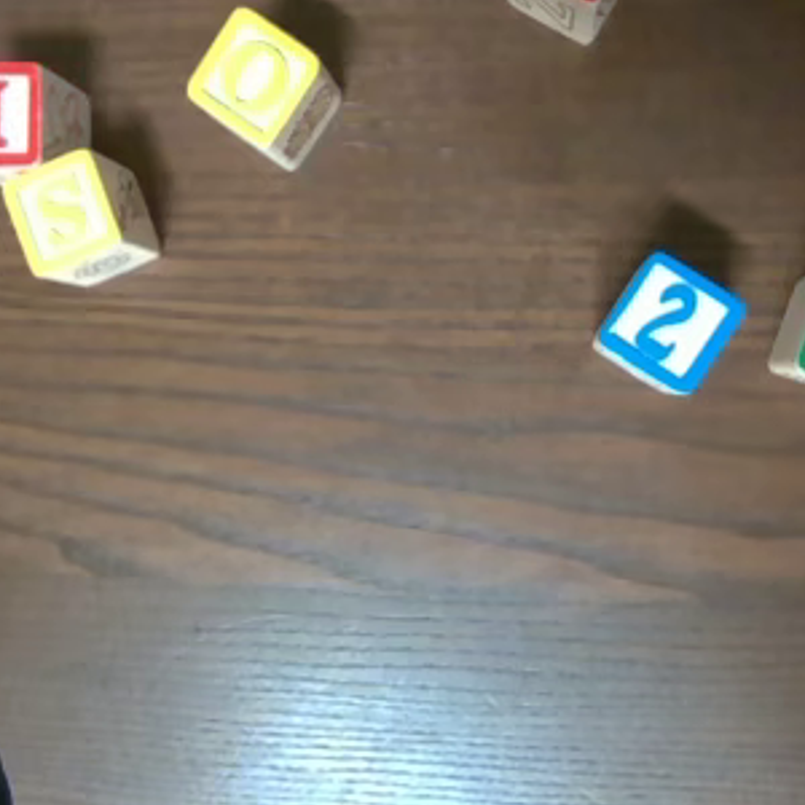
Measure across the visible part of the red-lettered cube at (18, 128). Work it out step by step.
True size ~ 3.2 cm
Edges: (18, 63), (18, 173)
Size in pixels = 173 - 63 = 110 px
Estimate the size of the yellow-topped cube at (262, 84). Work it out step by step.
True size ~ 3.9 cm
Edges: (211, 49), (326, 129)
Size in pixels = sqrt((326 - 211)**2 + (129 - 49)**2) = 140 px
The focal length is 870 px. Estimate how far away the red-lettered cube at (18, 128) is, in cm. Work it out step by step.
Distance from the camera = focal length * true size / size in pixels = 870 * 3.2 / 110 = 25.3 cm
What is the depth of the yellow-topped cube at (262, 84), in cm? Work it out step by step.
Distance from the camera = focal length * true size / size in pixels = 870 * 3.9 / 140 = 24.2 cm
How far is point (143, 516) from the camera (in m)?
0.290
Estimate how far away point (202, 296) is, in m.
0.282
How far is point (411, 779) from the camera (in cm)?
28.7
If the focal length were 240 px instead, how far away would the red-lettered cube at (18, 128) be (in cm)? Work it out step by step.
Distance from the camera = focal length * true size / size in pixels = 240 * 3.2 / 110 = 7.0 cm
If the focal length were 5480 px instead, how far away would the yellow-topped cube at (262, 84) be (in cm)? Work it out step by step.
Distance from the camera = focal length * true size / size in pixels = 5480 * 3.9 / 140 = 152.7 cm
